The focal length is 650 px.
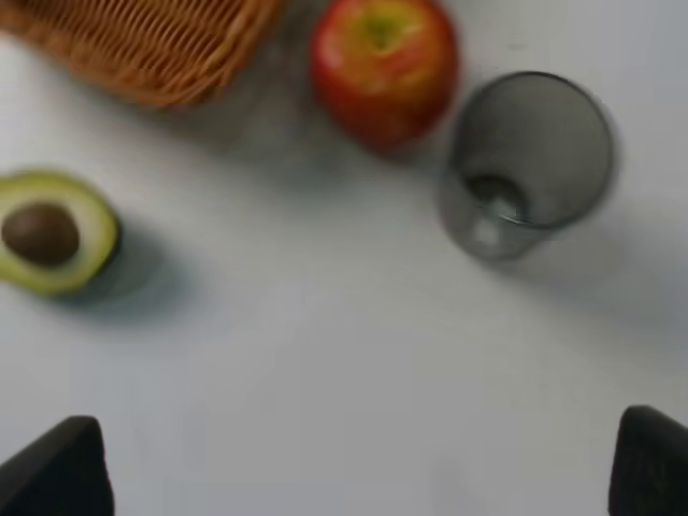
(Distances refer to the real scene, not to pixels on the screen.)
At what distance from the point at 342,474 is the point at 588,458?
128 mm

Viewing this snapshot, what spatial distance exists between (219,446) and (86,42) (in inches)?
9.35

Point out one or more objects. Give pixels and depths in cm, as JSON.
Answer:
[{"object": "cup", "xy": [527, 161], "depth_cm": 35.0}, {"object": "apple", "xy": [384, 65], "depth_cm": 31.5}]

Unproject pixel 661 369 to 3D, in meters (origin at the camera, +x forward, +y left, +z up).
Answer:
(0.348, -0.170, -0.057)

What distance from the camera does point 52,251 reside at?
1.034ft

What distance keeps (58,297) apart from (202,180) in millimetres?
102

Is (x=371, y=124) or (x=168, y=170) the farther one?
(x=168, y=170)

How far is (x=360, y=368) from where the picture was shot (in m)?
0.349

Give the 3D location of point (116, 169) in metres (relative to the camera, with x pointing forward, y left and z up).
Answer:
(0.375, 0.129, 0.053)

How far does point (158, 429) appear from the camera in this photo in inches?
13.53

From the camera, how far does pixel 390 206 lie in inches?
14.50

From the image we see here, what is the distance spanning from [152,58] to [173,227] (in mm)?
96

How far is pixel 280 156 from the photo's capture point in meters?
0.376

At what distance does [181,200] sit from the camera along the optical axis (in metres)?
0.370

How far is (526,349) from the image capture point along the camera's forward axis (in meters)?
0.350

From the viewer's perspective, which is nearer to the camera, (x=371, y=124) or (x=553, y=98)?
(x=553, y=98)

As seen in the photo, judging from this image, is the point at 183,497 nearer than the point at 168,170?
Yes

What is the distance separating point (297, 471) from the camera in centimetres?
33.8
